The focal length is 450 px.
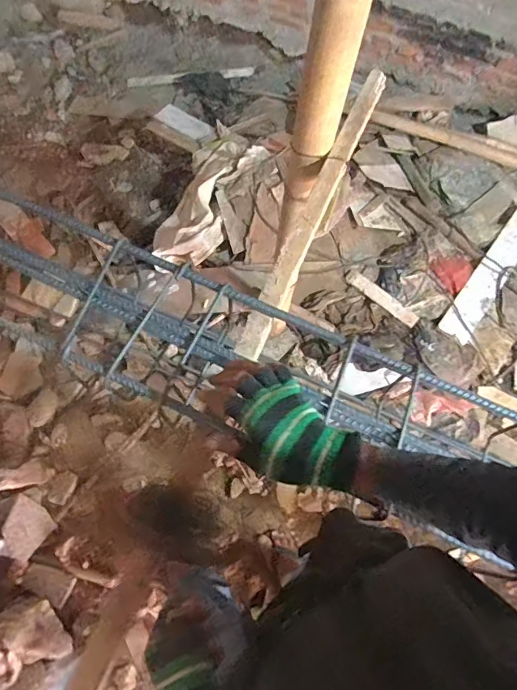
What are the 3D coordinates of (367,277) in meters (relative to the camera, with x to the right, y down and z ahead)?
(0.363, -0.226, 1.504)

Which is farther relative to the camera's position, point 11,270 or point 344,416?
point 11,270

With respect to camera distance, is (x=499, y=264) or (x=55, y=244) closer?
(x=499, y=264)

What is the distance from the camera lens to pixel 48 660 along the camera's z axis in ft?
3.90

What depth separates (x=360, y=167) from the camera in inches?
62.98

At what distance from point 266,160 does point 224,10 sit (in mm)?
961

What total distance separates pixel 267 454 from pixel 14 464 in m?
1.26

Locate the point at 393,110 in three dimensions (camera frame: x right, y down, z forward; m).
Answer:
(0.562, -0.973, 1.855)

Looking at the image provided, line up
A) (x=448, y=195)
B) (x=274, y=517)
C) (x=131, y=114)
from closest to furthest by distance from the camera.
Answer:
(x=274, y=517) < (x=448, y=195) < (x=131, y=114)

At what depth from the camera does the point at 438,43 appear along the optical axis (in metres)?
1.76

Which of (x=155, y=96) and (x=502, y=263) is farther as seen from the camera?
(x=155, y=96)

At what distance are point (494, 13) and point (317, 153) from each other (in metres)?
1.49

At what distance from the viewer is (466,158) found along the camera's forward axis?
5.805 ft

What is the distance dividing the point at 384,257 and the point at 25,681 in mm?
1574

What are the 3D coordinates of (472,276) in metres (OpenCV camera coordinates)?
(0.705, -0.226, 1.502)

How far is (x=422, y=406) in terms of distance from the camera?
141.7cm

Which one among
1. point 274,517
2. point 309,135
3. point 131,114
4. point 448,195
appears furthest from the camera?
point 131,114

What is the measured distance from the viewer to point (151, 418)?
1457 millimetres

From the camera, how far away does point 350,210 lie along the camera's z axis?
5.079ft

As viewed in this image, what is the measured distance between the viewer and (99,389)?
4.975ft

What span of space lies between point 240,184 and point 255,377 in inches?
45.64

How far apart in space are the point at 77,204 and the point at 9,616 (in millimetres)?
1414

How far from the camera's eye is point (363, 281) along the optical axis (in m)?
1.50
